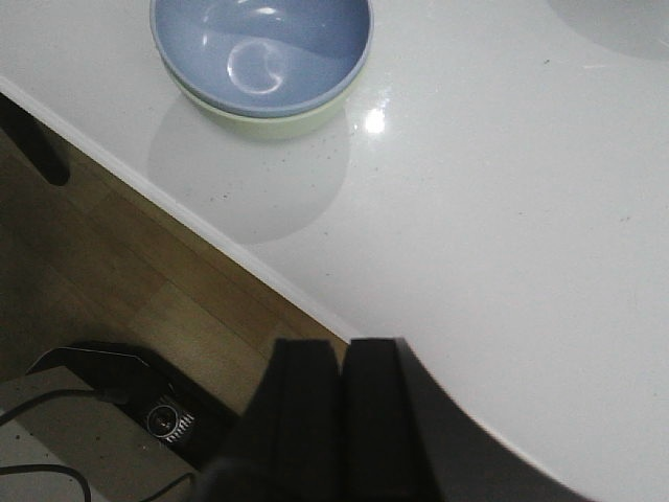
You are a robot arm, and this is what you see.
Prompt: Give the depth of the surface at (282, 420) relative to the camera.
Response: Relative to the camera, the surface at (282, 420) sits at a depth of 0.083 m.

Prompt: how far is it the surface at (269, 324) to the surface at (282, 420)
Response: The estimated distance from the surface at (282, 420) to the surface at (269, 324) is 1.129 m.

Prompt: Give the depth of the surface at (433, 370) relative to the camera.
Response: In camera coordinates, the surface at (433, 370) has a depth of 0.320 m.

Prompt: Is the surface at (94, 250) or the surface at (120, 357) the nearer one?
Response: For the surface at (94, 250) versus the surface at (120, 357), closer to the camera is the surface at (120, 357).

